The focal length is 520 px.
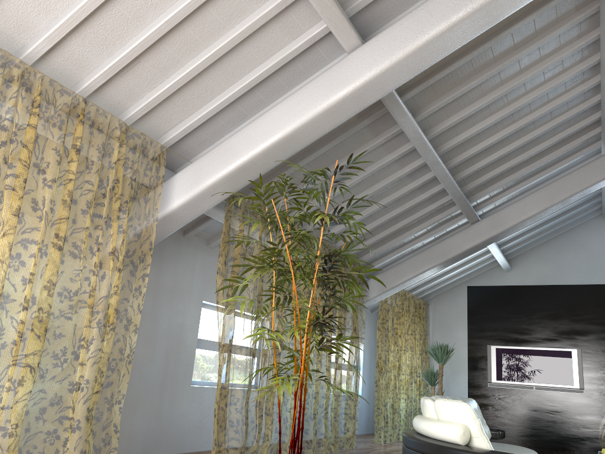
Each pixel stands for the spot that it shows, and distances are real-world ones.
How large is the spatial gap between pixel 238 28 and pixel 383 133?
2.16 meters

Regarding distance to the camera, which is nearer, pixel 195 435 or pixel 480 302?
pixel 195 435

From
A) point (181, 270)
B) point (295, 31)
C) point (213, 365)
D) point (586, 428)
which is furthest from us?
point (586, 428)

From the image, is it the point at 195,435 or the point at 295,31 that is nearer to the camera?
the point at 295,31

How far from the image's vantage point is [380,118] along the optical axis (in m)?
5.16

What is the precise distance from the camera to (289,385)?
3.40 m

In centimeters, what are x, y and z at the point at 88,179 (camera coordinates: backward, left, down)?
(-922, 377, -84)

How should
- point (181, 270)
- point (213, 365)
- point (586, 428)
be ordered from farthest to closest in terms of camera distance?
point (586, 428)
point (213, 365)
point (181, 270)

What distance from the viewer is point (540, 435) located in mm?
7743

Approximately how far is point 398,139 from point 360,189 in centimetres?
87

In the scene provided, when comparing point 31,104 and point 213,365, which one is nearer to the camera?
point 213,365

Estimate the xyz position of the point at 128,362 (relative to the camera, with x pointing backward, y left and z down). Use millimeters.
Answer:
(-8043, 2671, 2082)

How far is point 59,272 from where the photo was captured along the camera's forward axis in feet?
26.2

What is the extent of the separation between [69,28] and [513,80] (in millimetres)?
4149

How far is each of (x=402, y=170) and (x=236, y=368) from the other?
14.8ft

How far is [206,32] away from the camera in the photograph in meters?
3.68

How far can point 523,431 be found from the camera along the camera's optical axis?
7867 mm

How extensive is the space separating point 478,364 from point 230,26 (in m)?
6.84

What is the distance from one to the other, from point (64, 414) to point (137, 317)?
5.74 feet

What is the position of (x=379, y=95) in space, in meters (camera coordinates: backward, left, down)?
(-3.95, -0.58, -0.99)

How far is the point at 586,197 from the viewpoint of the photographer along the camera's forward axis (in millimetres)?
8699

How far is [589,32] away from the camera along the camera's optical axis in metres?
5.08

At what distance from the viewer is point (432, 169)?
19.1 ft
